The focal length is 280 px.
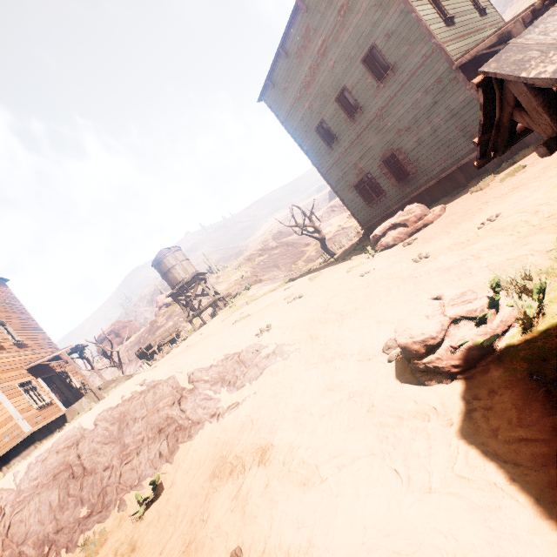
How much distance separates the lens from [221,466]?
5.14 meters

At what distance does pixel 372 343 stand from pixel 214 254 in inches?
2774

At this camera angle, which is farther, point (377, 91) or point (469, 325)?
point (377, 91)

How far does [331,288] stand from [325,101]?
10.4 meters

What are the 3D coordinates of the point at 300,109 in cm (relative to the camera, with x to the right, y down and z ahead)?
(125, -950, 1562)

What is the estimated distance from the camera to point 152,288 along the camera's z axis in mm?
70438

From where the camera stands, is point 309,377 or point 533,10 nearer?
point 309,377

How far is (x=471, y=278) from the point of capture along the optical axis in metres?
4.91

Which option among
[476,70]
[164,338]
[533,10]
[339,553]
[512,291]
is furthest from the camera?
[164,338]

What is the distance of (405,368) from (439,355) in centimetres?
87

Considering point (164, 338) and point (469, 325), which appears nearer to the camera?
point (469, 325)

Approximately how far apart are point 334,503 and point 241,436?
323cm

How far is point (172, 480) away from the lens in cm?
607

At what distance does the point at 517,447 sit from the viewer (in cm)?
212

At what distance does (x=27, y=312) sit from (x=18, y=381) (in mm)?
7719

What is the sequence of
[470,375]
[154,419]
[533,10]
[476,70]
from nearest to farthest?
[470,375]
[154,419]
[533,10]
[476,70]

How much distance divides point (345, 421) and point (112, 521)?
6.15 metres

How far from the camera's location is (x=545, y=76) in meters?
1.31

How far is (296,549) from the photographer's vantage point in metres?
2.63

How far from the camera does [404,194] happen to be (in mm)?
14242

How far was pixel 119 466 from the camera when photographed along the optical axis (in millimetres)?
7086

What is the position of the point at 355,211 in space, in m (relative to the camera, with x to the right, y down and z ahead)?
(4.69, -4.06, 16.97)

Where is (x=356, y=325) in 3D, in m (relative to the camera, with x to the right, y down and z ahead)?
(1.79, 1.07, 6.39)
